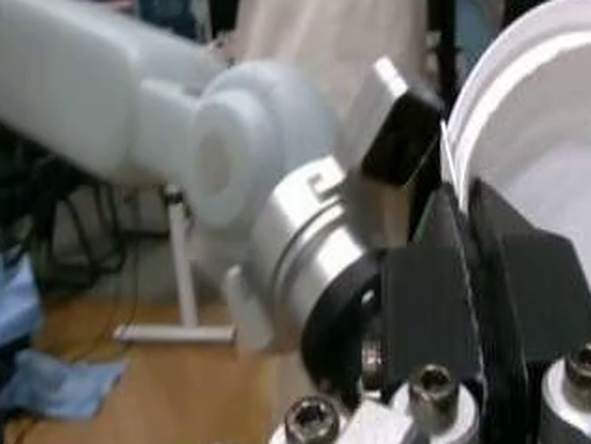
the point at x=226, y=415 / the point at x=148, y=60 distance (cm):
192.4
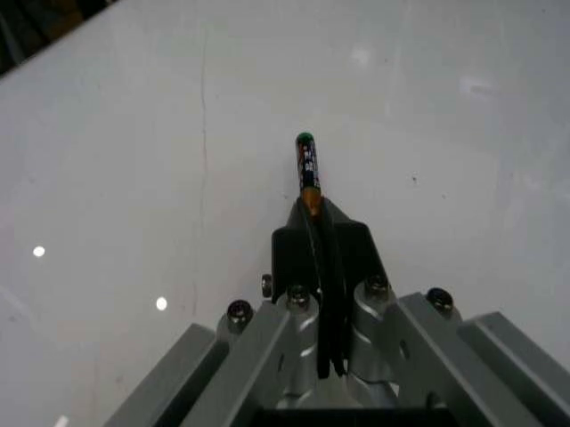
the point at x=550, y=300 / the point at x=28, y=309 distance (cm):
21.2
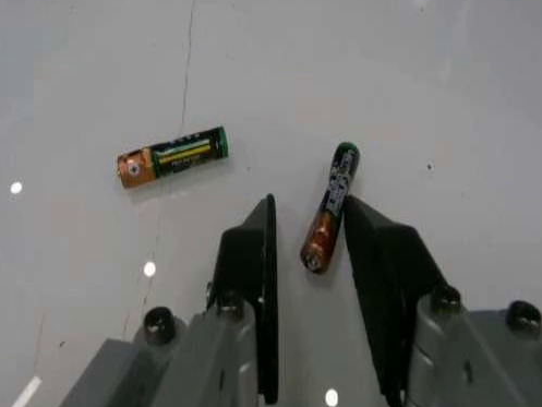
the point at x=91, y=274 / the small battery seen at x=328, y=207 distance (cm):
8.7
